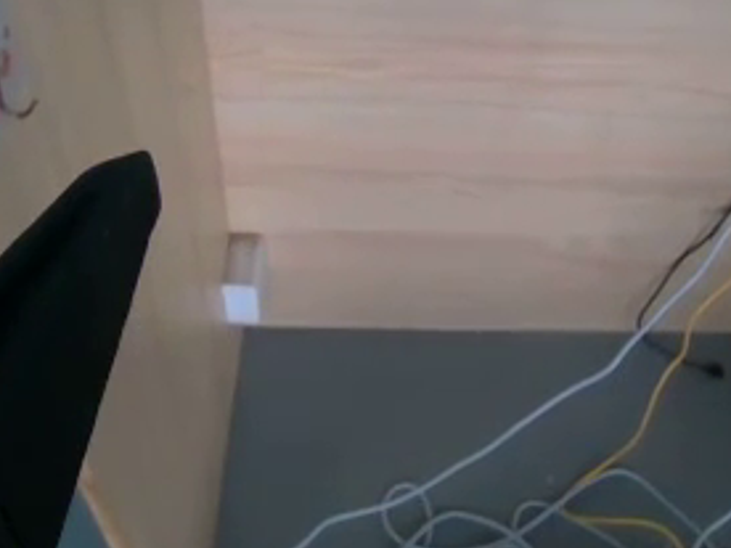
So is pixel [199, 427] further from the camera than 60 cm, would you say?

Yes

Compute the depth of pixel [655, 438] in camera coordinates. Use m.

1.264 m, roughly.

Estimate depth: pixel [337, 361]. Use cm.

About 133.0 cm from the camera.

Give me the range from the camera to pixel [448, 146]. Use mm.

About 1059 mm.

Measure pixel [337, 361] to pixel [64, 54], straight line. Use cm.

Straight line: 88.8 cm.

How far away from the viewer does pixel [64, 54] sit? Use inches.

I'd say 19.1 in.

